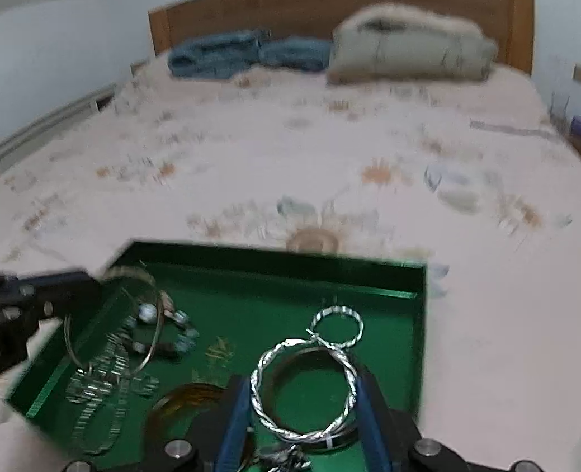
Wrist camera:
**Question:** Which is the more faraway one, the point at (321, 112) or the point at (66, 109)?
**Answer:** The point at (66, 109).

**Question:** Okay, how far behind the point at (265, 439) does the point at (276, 286) sit (centimeters)?
**Answer:** Approx. 12.0 cm.

**Question:** Is it the case that the point at (530, 306) is closer to the camera than the point at (118, 68)?
**Answer:** Yes.

**Question:** Estimate the camera's range to the point at (28, 138). Use centimeters.
**Answer:** Approx. 141.9 cm.

**Question:** Judging from the image, how far is the point at (66, 109) from the point at (265, 439) (centimeters)?
**Answer:** Approx. 214.2 cm.

**Question:** Can you measure the point at (321, 112) to the point at (28, 138) (centimeters)?
**Answer:** Approx. 163.7 cm.

**Question:** need distance the point at (118, 68) to the point at (276, 286)
Use centimeters.
**Answer:** Approx. 220.2 cm.

